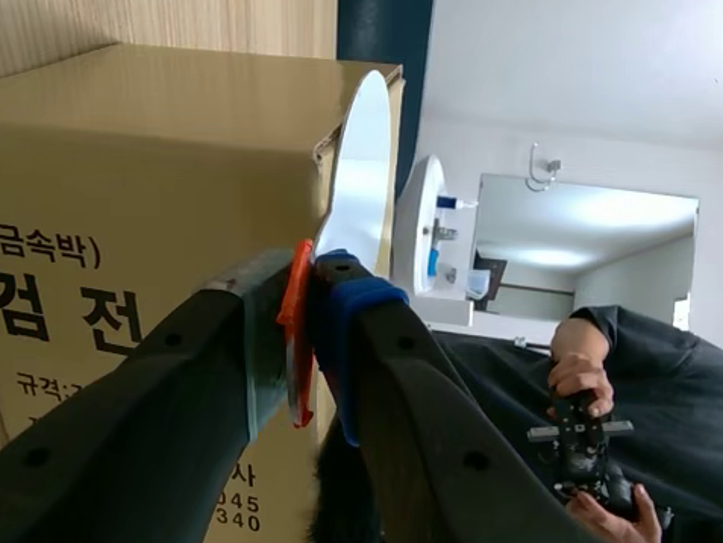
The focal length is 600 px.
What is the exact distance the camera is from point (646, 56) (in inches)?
81.33

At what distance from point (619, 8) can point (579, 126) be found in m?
0.923

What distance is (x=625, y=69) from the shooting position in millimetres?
2173

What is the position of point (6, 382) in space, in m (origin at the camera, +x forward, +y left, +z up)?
(0.173, 0.104, -0.033)

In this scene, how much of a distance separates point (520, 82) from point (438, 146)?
61.2cm

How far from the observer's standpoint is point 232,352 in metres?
0.089

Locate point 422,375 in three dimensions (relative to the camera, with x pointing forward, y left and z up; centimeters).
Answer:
(7.5, -0.8, -1.3)

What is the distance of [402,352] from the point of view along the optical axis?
0.080m

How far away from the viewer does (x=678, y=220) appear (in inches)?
111.77

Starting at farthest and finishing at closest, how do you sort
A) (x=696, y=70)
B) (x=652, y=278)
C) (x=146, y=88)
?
(x=652, y=278) > (x=696, y=70) > (x=146, y=88)

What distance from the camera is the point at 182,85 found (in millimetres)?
161

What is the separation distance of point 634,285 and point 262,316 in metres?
3.383

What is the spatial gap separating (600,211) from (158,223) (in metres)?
3.070

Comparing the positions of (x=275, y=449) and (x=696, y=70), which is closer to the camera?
(x=275, y=449)

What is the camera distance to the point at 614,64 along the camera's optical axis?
84.72 inches

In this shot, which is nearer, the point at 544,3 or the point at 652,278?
the point at 544,3

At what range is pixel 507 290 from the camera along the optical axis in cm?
338.2

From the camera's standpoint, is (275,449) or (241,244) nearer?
(241,244)

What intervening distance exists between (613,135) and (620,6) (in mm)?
1012

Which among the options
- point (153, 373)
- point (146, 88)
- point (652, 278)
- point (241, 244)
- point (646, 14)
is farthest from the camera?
point (652, 278)

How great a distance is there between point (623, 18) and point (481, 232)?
1609mm

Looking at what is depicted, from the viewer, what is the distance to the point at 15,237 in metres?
0.145

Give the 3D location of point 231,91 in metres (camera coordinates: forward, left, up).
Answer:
(0.156, 0.034, 0.048)
